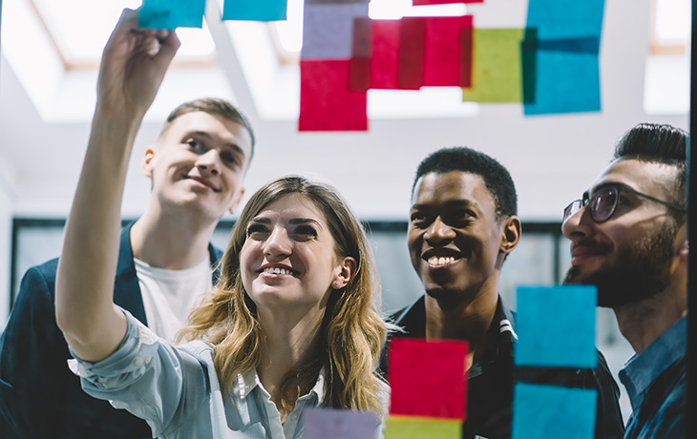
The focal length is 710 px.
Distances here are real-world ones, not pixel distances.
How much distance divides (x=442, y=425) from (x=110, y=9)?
48.6 inches

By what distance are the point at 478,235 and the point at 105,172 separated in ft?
1.99

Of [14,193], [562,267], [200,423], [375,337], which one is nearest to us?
[200,423]

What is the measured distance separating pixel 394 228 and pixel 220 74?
3.60 ft

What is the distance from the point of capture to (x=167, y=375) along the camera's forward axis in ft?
3.44

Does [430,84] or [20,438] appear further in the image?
[20,438]

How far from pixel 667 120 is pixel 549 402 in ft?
4.01

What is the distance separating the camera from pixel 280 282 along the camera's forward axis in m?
1.14

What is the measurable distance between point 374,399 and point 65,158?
60.2 inches

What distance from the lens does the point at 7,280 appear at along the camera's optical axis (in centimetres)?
216

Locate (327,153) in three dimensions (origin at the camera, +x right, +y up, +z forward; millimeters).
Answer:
(-81, 251, 2688)

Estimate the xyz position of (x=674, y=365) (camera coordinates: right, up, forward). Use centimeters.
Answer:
(42, -19, 93)

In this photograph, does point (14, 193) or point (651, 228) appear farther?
point (14, 193)

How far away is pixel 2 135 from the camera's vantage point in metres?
2.29

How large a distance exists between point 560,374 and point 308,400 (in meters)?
0.41

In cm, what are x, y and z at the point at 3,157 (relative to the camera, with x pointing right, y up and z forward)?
(-110, 20, 226)

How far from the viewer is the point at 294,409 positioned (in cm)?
116

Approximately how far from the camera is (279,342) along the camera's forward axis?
1.22 m

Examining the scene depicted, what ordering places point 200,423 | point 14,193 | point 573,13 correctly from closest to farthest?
point 573,13
point 200,423
point 14,193

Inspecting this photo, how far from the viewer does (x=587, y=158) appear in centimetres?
241

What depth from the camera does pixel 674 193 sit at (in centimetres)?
93

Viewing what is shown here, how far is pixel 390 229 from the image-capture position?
3172 millimetres
